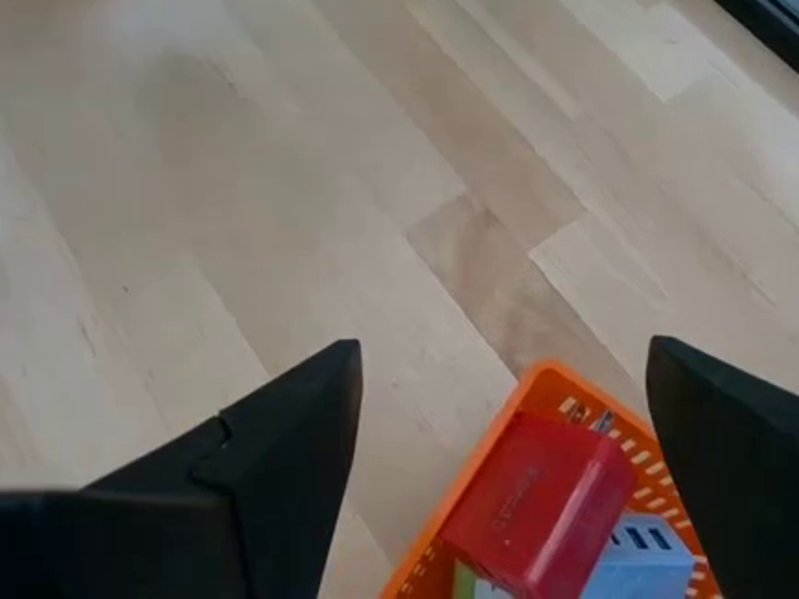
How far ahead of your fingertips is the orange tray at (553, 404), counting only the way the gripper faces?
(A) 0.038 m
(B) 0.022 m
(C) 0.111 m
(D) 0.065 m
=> C
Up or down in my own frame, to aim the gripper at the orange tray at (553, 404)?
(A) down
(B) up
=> A
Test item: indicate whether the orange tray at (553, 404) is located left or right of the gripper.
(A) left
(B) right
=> B
